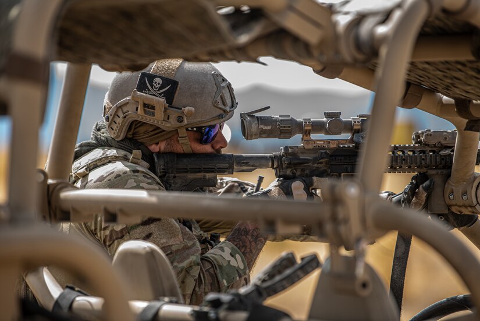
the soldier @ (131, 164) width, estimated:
1.7 ft.
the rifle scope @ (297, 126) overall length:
0.9 ft.
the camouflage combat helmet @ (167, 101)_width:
0.7 ft.
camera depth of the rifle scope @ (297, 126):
7.7 ft.
